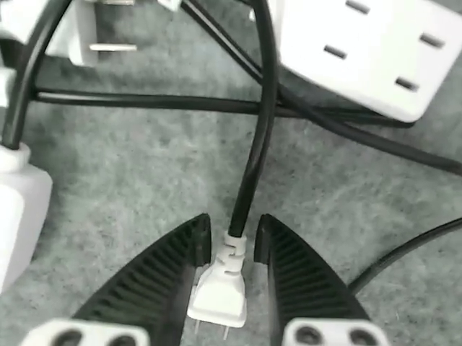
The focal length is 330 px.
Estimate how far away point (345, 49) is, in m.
0.09
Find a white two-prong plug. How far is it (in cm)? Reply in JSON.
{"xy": [217, 302], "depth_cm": 13.6}
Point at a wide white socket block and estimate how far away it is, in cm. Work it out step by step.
Position in the image: (385, 54)
Edge pixels: (281, 60), (455, 60)
Size in pixels = 455 - 281 = 174 px
Actual size ≈ 5.0 cm
Distance = focal length × actual size / size in pixels = 330 × 5.0 / 174 = 9.5 cm
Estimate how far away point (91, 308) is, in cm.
8.2
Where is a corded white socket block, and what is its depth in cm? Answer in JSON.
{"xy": [24, 184], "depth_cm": 10.9}
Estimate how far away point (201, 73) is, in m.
0.11
